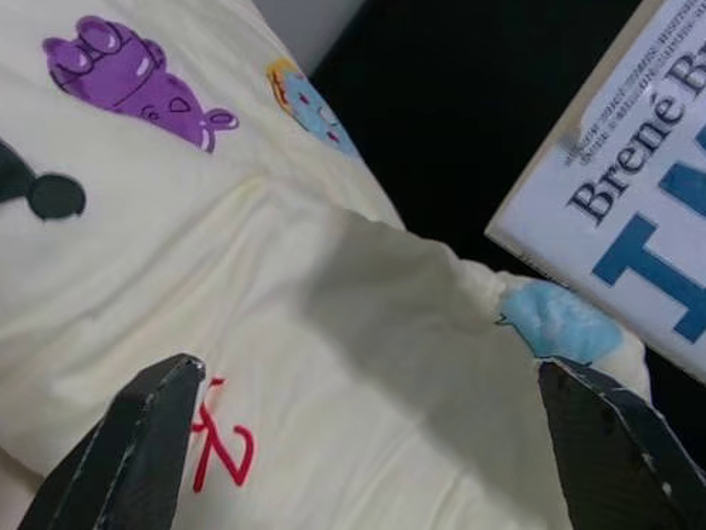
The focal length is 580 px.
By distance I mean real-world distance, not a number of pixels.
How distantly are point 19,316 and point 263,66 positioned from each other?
0.379 metres

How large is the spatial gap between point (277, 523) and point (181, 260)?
10.9 centimetres

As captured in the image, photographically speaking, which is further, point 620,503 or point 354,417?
point 354,417

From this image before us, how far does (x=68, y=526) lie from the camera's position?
65mm

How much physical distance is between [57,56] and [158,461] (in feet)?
0.955

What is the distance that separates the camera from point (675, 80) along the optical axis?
19.9cm

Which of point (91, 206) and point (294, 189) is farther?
point (294, 189)

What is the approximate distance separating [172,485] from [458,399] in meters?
0.217

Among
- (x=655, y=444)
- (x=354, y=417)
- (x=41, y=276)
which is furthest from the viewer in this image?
(x=354, y=417)

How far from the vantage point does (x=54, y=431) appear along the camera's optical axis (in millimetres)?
188

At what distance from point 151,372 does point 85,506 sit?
32 millimetres

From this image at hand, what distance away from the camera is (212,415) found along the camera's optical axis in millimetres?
217

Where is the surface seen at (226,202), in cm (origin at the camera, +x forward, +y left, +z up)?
(27.1, 5.9, 2.9)

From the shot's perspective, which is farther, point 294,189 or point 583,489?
point 294,189

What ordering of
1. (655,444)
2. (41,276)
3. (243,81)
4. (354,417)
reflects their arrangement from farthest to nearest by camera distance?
(243,81), (354,417), (41,276), (655,444)

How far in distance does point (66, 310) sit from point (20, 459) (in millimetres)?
53

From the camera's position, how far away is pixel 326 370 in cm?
26.1

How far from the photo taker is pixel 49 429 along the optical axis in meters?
0.188

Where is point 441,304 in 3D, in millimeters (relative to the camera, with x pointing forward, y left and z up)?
(328, -49, -22)

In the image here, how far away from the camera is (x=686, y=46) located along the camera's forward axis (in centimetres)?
19.6

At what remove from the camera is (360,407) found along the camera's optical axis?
0.259m

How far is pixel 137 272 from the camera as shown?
21.3 cm

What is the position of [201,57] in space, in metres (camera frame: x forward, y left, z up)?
(0.429, 0.113, 0.155)
